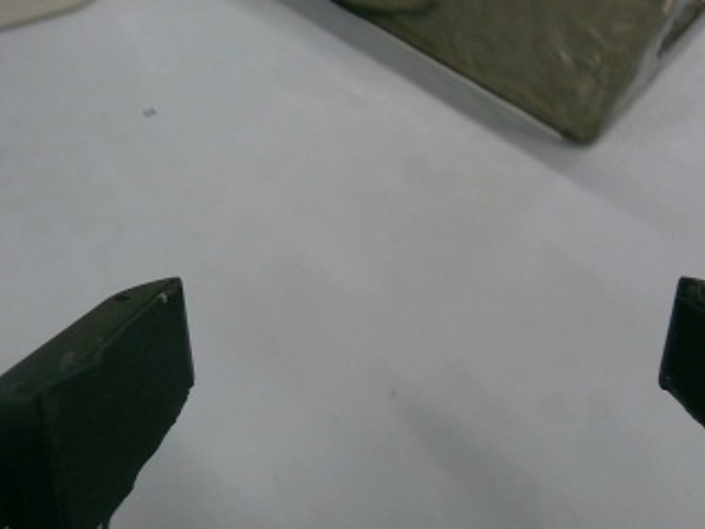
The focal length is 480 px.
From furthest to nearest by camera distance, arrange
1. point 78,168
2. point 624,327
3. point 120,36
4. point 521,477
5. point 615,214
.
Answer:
1. point 120,36
2. point 78,168
3. point 615,214
4. point 624,327
5. point 521,477

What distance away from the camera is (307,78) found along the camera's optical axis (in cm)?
24.4

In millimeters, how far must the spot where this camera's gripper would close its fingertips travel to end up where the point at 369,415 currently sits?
68

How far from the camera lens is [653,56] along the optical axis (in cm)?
18.6

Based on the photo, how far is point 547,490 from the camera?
14.8 centimetres

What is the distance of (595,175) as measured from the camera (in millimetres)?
208

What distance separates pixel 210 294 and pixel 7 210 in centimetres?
10.1

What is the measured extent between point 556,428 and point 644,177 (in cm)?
12.3

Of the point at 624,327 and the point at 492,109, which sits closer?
the point at 624,327

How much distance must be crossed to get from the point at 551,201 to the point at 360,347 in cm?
10.5

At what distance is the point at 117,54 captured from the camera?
259 mm

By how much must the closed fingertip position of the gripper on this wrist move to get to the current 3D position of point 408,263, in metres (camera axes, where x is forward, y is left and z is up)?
(0.079, -0.007, 0.007)

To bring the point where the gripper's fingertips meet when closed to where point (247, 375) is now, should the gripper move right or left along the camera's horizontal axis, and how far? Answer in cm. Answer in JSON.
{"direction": "left", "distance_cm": 5.2}

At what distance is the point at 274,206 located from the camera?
0.677 feet

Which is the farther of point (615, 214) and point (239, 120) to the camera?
point (239, 120)

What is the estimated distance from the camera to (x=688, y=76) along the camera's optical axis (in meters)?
0.24

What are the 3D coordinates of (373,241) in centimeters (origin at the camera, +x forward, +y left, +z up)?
(19.6, -0.9, 0.9)

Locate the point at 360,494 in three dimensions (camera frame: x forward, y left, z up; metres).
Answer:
(0.150, -0.003, -0.072)

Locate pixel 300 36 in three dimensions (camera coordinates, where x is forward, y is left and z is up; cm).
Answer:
(26.2, 2.8, 12.4)

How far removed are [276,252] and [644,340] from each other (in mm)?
144

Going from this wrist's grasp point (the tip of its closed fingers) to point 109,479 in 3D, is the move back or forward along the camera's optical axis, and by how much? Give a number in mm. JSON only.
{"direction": "back", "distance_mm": 46}

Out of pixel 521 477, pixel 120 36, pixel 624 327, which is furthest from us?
pixel 120 36

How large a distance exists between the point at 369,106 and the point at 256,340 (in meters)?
0.13

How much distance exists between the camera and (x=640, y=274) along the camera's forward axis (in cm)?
18.3

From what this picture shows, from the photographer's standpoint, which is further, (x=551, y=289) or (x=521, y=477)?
(x=551, y=289)

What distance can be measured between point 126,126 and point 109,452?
203 mm

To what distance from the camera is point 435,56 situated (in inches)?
9.54
